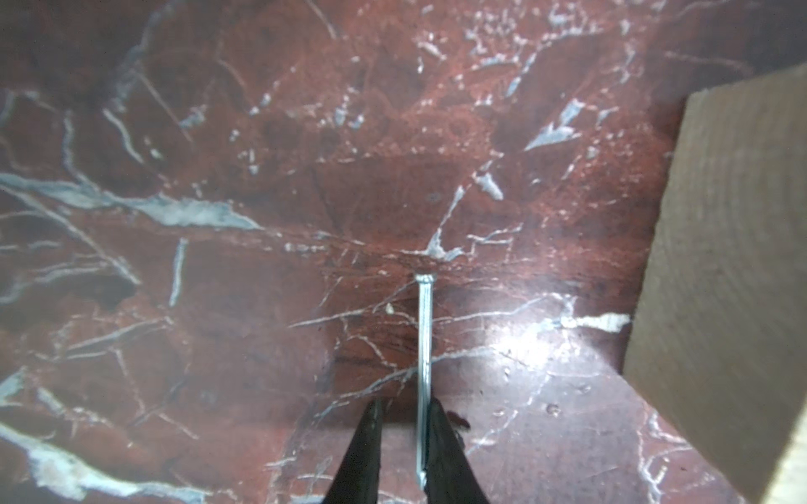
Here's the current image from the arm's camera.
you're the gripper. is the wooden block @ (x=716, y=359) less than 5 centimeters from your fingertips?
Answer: No
